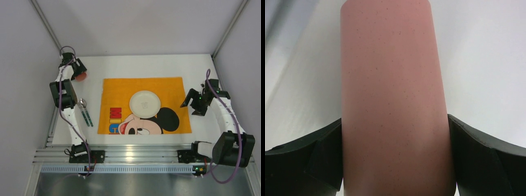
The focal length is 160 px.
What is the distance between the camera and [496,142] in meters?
0.082

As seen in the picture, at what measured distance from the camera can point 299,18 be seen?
0.118 m

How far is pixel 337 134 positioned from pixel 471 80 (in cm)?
13.7

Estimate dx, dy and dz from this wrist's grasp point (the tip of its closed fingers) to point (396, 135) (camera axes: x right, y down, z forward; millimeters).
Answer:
(-1, 1, -62)

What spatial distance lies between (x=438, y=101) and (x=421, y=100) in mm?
14

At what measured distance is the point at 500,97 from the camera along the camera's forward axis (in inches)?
7.03

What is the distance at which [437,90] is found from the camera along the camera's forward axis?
0.103 metres

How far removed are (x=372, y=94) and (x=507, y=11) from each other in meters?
0.159

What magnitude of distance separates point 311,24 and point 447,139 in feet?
0.425

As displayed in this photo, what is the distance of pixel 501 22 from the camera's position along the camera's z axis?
0.155m

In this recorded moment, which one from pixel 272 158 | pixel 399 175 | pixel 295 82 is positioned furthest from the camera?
pixel 295 82

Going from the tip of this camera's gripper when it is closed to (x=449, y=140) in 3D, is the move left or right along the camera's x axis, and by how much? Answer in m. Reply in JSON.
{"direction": "right", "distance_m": 0.034}

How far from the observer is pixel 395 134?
0.087 m

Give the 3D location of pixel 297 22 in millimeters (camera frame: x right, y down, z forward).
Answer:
(-76, -57, 119)

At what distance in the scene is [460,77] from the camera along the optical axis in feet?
0.526

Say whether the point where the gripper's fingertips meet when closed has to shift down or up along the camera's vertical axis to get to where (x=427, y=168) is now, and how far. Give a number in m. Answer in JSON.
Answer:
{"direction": "down", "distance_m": 0.020}

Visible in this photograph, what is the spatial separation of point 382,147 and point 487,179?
0.054m

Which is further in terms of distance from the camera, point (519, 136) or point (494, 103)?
point (519, 136)

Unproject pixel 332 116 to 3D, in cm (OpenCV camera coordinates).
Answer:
(-5.8, 1.6, 14.2)

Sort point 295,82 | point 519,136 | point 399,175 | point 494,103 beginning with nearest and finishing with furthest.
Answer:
point 399,175
point 295,82
point 494,103
point 519,136

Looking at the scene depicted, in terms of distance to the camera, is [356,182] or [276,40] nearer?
[356,182]

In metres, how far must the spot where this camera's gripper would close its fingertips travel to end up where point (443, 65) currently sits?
0.067

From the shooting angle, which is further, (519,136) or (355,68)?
(519,136)

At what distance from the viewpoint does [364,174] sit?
87 mm

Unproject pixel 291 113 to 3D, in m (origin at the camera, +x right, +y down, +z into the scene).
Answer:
(-0.090, 0.013, 0.134)

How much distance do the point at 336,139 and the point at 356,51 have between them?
6.1 cm

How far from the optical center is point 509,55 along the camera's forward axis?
167 mm
